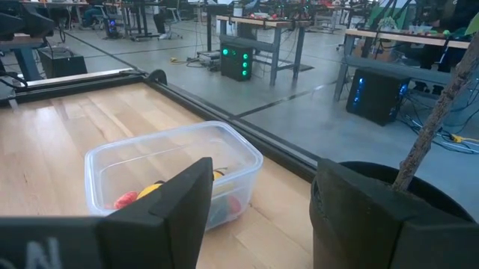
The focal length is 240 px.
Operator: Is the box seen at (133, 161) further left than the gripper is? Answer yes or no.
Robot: yes
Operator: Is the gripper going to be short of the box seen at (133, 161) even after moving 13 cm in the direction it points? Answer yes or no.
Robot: yes
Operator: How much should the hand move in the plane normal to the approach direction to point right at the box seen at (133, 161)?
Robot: 15.5 cm left, 9.5 cm down
